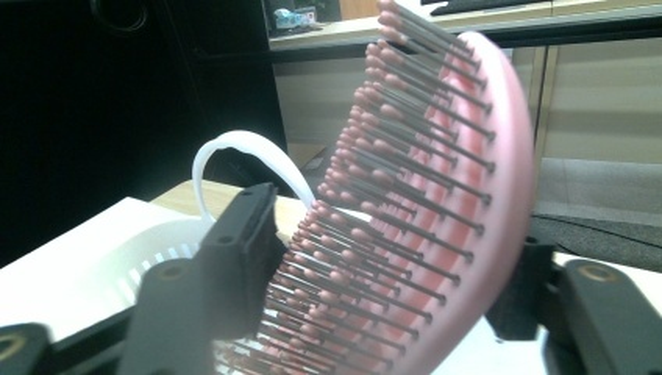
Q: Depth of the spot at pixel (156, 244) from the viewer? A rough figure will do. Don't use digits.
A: twenty centimetres
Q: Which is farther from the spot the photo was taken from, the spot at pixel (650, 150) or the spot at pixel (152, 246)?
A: the spot at pixel (650, 150)
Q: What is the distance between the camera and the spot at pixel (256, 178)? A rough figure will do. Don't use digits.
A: one hundred twenty-six centimetres
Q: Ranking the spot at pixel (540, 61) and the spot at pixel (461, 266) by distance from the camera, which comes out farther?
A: the spot at pixel (540, 61)
